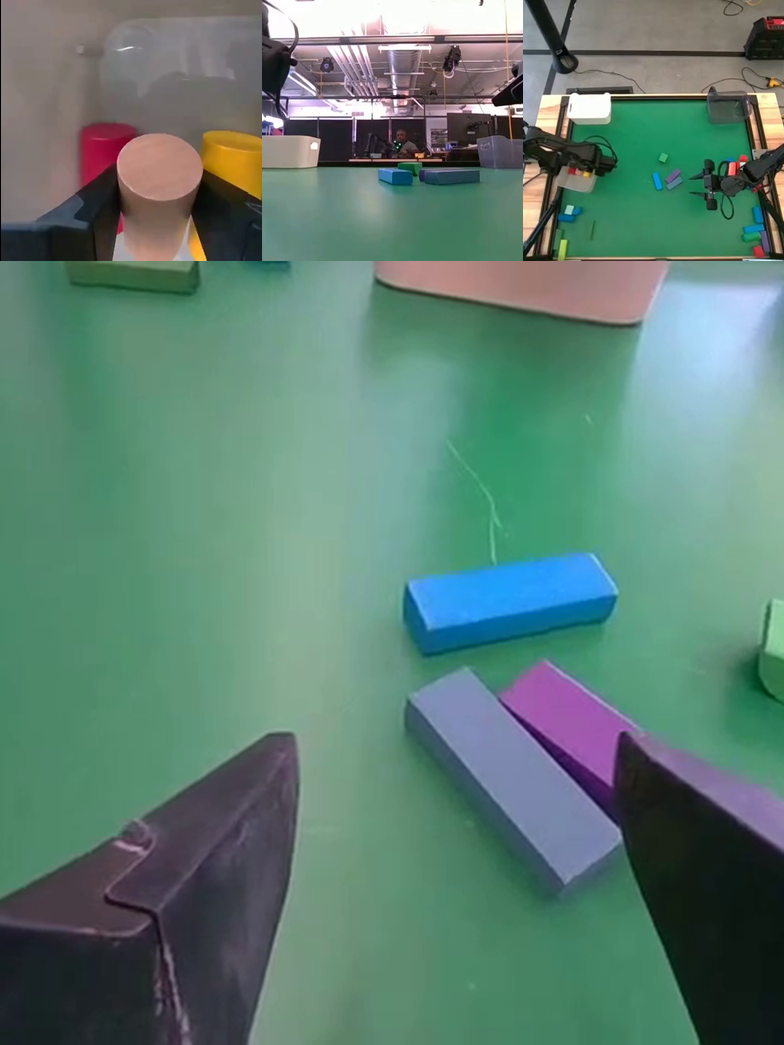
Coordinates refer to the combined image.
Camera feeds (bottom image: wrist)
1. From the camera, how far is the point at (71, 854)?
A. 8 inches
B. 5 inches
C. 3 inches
A
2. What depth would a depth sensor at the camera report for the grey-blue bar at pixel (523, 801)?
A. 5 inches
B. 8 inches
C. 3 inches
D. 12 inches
B
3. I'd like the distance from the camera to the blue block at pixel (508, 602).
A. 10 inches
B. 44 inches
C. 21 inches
A
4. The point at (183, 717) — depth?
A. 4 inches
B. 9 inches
B
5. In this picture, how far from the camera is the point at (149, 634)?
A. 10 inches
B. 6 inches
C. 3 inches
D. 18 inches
A
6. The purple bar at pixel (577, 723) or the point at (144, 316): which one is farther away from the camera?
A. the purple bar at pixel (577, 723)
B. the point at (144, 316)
B
